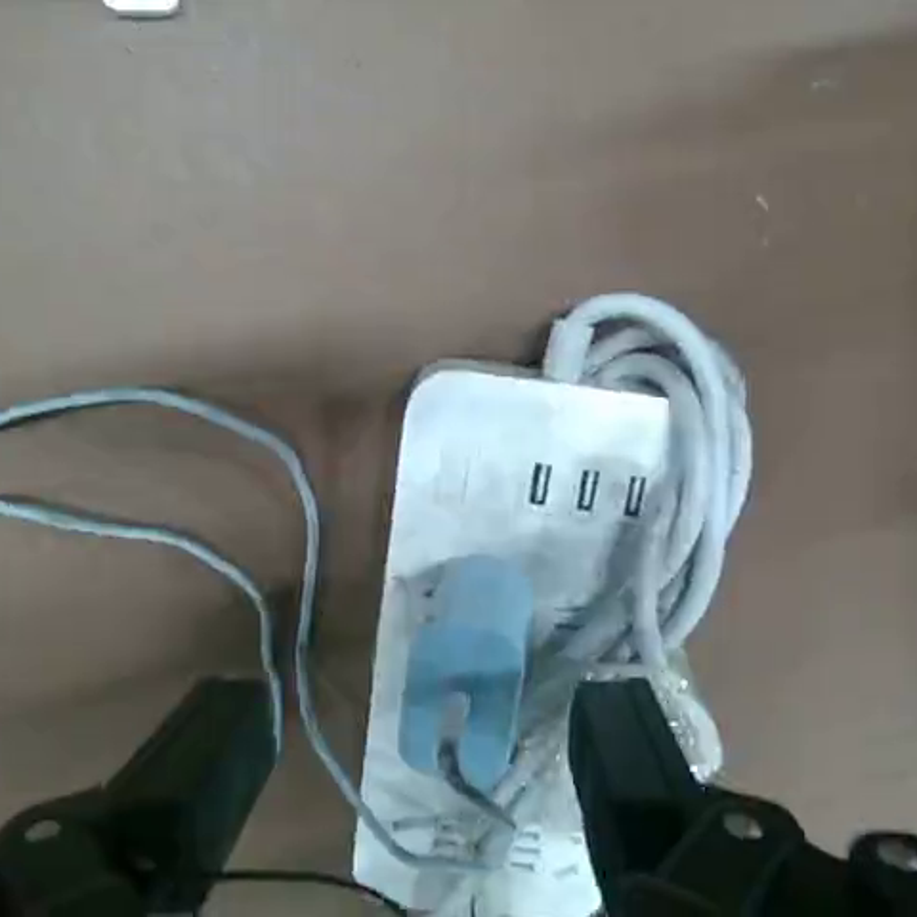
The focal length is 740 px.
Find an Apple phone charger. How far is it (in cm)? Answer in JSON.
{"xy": [465, 652], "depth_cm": 17.5}
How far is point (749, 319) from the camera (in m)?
0.25
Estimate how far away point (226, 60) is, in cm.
18.9
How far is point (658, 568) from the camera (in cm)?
20.4
